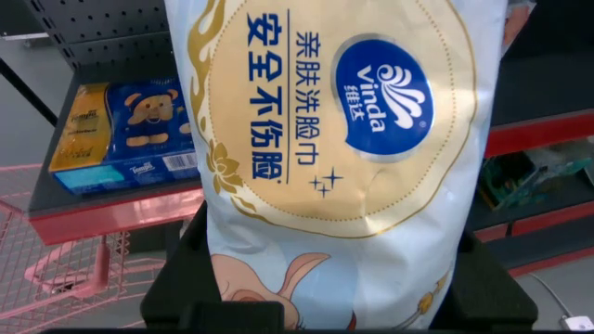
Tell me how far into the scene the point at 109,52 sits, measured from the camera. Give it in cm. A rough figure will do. Estimated at 54 centimetres.
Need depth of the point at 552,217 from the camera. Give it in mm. Somewhere near 834 millimetres.
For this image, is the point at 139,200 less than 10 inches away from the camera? no
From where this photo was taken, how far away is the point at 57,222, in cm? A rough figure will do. Roughly 37 centimetres.
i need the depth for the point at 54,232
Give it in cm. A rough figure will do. 37 centimetres, roughly.
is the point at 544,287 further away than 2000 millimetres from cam no
